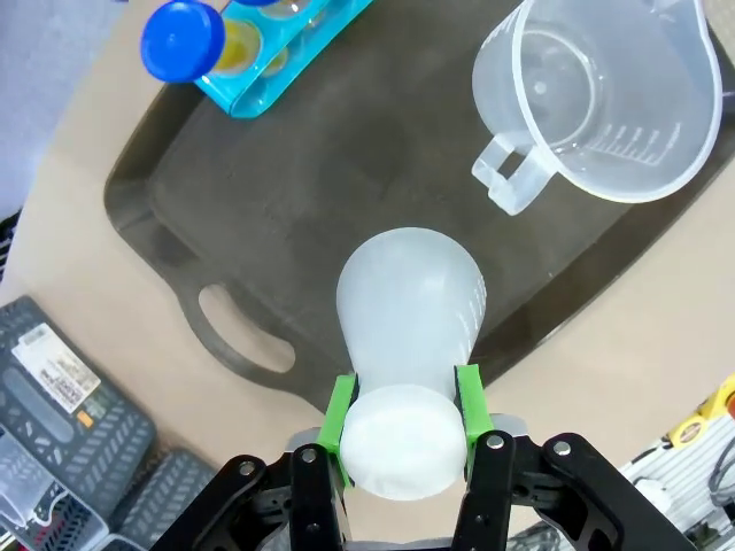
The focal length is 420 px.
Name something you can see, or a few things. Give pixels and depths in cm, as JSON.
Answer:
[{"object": "tray", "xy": [346, 172], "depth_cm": 25.3}, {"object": "flask", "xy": [412, 316], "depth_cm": 16.6}, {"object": "jug", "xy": [603, 96], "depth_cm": 21.8}]

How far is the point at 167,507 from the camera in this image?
0.974ft

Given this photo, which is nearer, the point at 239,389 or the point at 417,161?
the point at 417,161

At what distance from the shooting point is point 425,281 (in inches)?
7.35

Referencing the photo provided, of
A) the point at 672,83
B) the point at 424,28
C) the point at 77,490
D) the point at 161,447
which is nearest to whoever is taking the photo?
the point at 672,83

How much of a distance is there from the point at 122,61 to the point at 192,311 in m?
0.191

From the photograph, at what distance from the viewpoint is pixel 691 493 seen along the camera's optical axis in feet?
1.786

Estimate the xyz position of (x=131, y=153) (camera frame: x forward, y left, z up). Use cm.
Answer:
(23.2, 15.5, 8.4)

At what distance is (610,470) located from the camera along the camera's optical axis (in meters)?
0.083

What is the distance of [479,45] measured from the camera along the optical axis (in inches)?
8.53

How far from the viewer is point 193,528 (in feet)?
0.256

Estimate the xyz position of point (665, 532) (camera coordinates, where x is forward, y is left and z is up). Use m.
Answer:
(0.060, -0.063, -0.053)

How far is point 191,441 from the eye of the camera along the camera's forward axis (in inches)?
14.32

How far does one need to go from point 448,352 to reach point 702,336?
0.294 m

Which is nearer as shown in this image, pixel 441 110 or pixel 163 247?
pixel 441 110

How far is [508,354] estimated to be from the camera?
0.270m

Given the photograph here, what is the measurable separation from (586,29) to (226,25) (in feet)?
0.634

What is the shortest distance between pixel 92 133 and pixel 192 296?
0.153 meters
